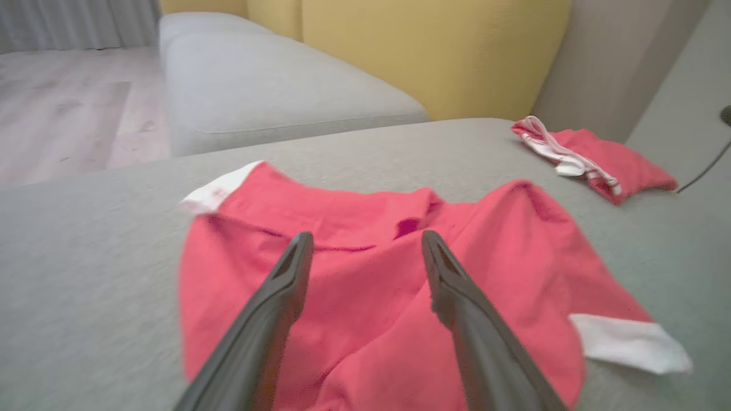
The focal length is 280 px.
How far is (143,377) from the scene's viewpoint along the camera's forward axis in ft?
0.446

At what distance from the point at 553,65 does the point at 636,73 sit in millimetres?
192

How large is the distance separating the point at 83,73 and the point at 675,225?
9.533ft

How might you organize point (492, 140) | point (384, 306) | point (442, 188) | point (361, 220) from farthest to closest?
point (492, 140)
point (442, 188)
point (361, 220)
point (384, 306)

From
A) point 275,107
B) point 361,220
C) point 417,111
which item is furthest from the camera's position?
point 417,111

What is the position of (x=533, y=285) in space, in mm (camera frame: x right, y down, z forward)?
(97, 38, 160)

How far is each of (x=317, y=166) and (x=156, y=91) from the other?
1.884 meters

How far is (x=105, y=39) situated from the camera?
242.9 cm

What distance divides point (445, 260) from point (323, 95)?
60.9 centimetres

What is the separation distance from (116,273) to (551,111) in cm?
96.7

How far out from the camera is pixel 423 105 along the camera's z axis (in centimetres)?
76.3

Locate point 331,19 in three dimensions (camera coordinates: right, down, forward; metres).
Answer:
(-0.141, -0.796, 1.080)

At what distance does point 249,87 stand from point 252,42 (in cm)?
51.3

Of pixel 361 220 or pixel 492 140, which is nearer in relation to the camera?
pixel 361 220

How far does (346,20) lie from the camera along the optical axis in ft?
3.246

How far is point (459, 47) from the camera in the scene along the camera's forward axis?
0.632m

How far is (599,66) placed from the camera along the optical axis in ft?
2.122

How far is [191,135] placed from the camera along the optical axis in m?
0.486

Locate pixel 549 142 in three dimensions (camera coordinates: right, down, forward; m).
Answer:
(0.256, -0.108, 0.383)

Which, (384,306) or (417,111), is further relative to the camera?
(417,111)

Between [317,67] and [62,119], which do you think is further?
[62,119]

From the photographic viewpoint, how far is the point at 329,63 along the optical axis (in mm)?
844

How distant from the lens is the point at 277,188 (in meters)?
0.196
